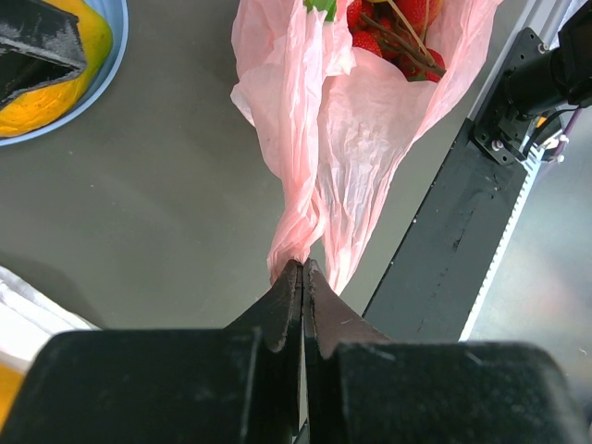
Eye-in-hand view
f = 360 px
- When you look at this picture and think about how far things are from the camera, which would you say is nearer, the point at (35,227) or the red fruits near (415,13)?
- The point at (35,227) is closest.
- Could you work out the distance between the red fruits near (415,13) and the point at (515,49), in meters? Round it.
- Approximately 0.25 meters.
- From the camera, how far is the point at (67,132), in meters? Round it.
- Roughly 0.26 meters from the viewpoint.
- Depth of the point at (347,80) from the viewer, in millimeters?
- Its depth is about 210 millimeters.
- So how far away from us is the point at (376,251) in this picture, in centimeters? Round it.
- It's about 36 centimeters away.
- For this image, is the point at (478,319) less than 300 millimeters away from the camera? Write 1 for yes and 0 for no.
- 0
